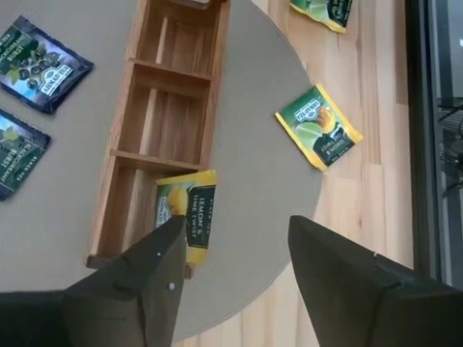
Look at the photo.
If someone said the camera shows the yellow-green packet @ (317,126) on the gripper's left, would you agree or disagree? Disagree
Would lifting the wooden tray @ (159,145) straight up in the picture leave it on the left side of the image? Yes
